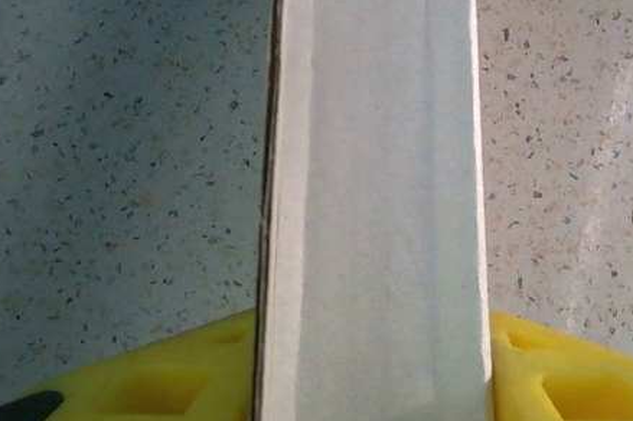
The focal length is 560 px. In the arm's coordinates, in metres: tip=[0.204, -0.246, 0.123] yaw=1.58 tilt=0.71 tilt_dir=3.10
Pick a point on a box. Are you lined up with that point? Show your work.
Box: pixel (372, 150)
Going straight down, the gripper lands at: (376, 340)
Offset right in the image ≈ -0.002 m
Offset up in the image ≈ 0.027 m
Image right, in the arm's axes = (cos(yaw), sin(yaw)) = (cos(1.58), sin(1.58)) = (-0.009, 1.000)
Image up, in the arm's axes = (-sin(yaw), cos(yaw)) = (-1.000, -0.009)
Move = offset right × image right + offset up × image up = -0.002 × (-0.009, 1.000) + 0.027 × (-1.000, -0.009) = (-0.027, -0.002) m
New position = tip + move = (0.204, -0.246) + (-0.027, -0.002) = (0.177, -0.248) m
Distance to move = √((-0.027)² + (-0.002)²) = 0.027 m
Lined up (within 0.02 m)? 0.027 ≥ 0.02, so no
